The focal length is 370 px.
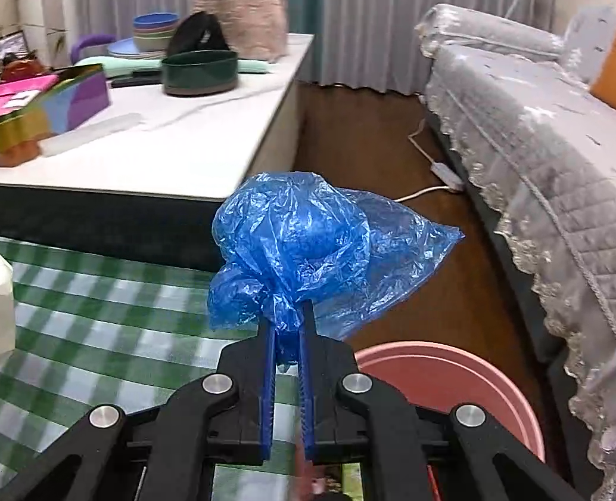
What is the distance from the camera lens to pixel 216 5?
671 mm

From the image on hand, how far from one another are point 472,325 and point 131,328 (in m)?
0.674

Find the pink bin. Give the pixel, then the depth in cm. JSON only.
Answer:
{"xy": [493, 401], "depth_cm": 33.6}

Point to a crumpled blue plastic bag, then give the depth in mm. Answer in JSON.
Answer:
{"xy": [309, 239], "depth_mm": 121}

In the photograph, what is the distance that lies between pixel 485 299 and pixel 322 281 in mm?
797

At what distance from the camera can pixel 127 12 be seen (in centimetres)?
168.7

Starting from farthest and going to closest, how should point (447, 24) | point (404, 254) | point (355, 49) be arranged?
1. point (355, 49)
2. point (447, 24)
3. point (404, 254)

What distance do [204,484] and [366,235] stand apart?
0.094 metres

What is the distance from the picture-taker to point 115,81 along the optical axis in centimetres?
62.3

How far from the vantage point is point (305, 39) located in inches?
42.57

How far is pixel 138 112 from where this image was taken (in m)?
0.493

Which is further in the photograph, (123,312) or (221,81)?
(221,81)

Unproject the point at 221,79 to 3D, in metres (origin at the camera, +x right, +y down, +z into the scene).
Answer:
(-0.144, -0.288, 0.557)

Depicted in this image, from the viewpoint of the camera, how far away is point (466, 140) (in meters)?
1.015

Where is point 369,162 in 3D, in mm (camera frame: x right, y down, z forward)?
(226, -316, 1290)

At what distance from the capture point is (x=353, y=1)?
1673 mm

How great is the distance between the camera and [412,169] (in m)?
1.263

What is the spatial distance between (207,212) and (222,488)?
0.239 metres

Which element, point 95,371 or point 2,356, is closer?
point 2,356
